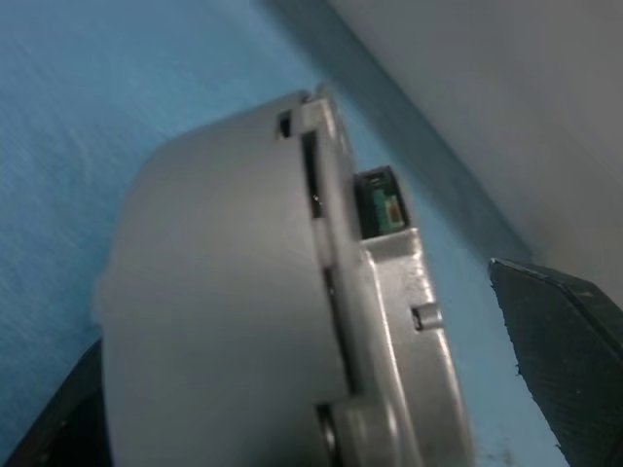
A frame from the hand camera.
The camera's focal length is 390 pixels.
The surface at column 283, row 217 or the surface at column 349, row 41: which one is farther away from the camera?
The surface at column 349, row 41.
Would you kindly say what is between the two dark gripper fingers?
A silver-grey metal-cased object
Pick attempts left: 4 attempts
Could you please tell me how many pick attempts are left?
4 attempts
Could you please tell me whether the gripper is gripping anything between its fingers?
It doesn't appear to be gripping anything, as there is a clear gap between the right finger and the metal object.
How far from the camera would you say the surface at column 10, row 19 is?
Around 12.6 cm.
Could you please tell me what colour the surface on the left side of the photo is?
The surface on the left is blue.
